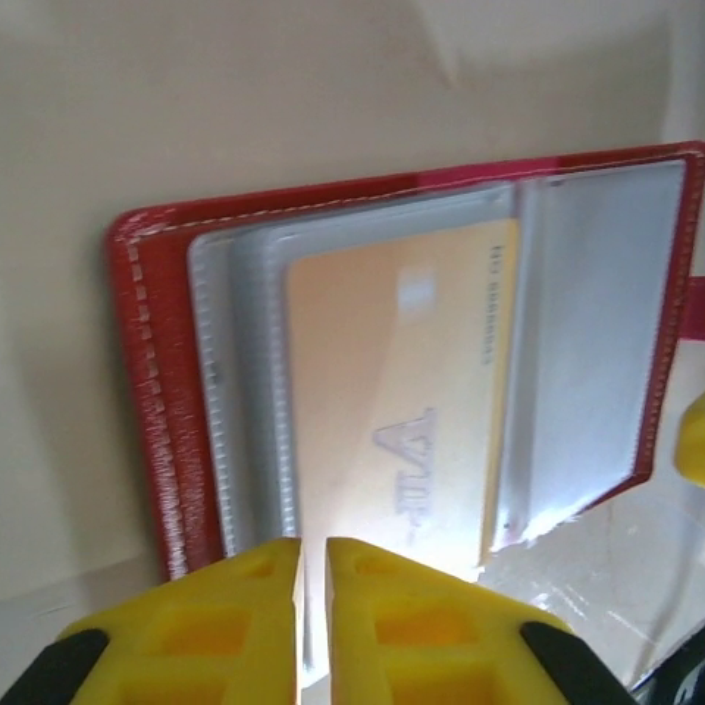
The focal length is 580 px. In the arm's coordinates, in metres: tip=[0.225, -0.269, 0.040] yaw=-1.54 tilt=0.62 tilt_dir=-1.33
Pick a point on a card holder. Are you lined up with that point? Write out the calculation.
Card holder: pixel (146, 397)
Spot straight below the gripper: (275, 530)
Gap right in the image ~ -0.019 m
Gap up in the image ~ 0.029 m
Image right, in the arm's axes = (cos(yaw), sin(yaw)) = (cos(-1.54), sin(-1.54)) = (0.031, -1.000)
Image up, in the arm's axes = (-sin(yaw), cos(yaw)) = (1.000, 0.031)
Move = gap right * image right + gap up * image up = -0.019 * (0.031, -1.000) + 0.029 * (1.000, 0.031) = (0.028, 0.020) m
Goal = tip + move = (0.225, -0.269) + (0.028, 0.020) = (0.253, -0.249) m
Length of the move = sqrt(0.028**2 + 0.020**2) = 0.034 m
Lined up (within 0.02 m)? 0.034 >= 0.02, so no
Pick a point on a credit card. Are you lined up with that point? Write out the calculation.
Credit card: pixel (400, 397)
Spot straight below the gripper: (275, 530)
Gap right in the image ~ 0.027 m
Gap up in the image ~ 0.019 m
Image right, in the arm's axes = (cos(yaw), sin(yaw)) = (cos(-1.54), sin(-1.54)) = (0.031, -1.000)
Image up, in the arm's axes = (-sin(yaw), cos(yaw)) = (1.000, 0.031)
Move = gap right * image right + gap up * image up = 0.027 * (0.031, -1.000) + 0.019 * (1.000, 0.031) = (0.020, -0.026) m
Goal = tip + move = (0.225, -0.269) + (0.020, -0.026) = (0.245, -0.295) m
Length of the move = sqrt(0.020**2 + (-0.026)**2) = 0.033 m
Lined up (within 0.02 m)? 0.033 >= 0.02, so no
